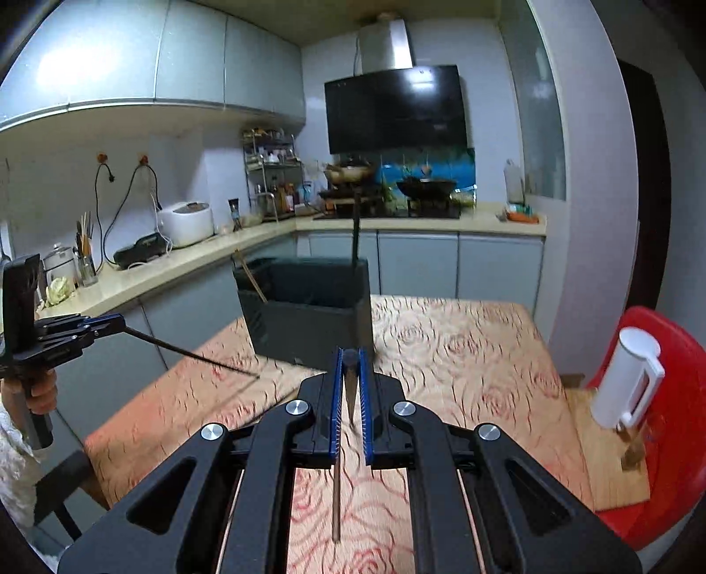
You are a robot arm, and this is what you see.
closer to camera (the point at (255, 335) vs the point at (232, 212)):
point at (255, 335)
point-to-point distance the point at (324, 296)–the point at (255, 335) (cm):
14.8
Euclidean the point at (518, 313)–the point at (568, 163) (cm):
55.1
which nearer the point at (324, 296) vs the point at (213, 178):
point at (324, 296)
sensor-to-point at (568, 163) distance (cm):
57.1
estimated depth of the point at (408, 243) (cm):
115.5
